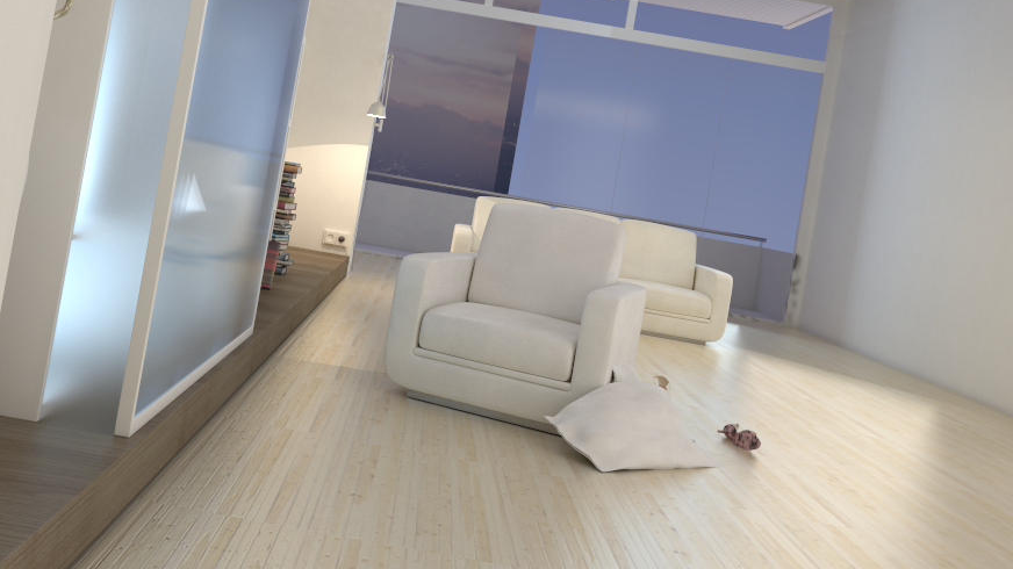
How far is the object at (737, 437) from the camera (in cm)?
441.4
